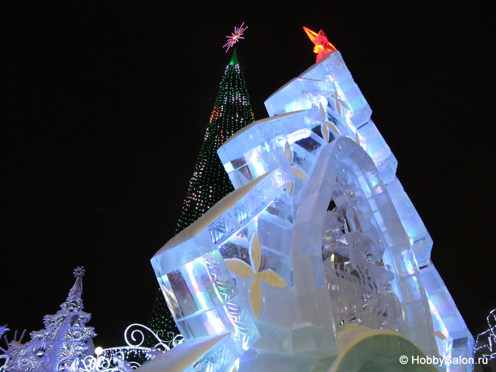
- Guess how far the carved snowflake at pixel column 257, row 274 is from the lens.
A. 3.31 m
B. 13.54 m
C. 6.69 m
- A.
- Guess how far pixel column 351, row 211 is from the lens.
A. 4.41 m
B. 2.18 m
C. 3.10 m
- A.
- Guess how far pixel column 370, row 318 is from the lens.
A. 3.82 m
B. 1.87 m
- A.
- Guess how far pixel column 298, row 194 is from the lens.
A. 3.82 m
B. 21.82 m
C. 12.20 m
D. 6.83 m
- A.
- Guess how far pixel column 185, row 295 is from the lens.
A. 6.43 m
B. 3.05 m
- B.
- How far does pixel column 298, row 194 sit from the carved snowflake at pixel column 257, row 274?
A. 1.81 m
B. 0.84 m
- B.
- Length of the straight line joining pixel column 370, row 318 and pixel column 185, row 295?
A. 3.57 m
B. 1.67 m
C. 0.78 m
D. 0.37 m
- B.
